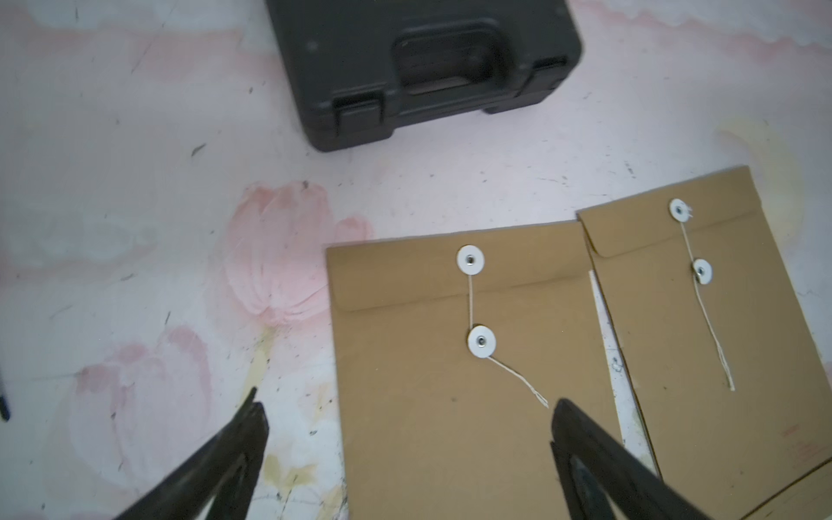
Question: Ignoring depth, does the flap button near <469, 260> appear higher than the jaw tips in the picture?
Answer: yes

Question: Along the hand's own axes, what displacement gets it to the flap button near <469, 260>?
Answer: 5.2 cm to the right, 3.2 cm down, 16.3 cm forward

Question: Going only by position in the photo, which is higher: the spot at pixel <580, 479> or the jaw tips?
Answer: the jaw tips

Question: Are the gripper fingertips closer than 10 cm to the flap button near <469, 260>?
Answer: no

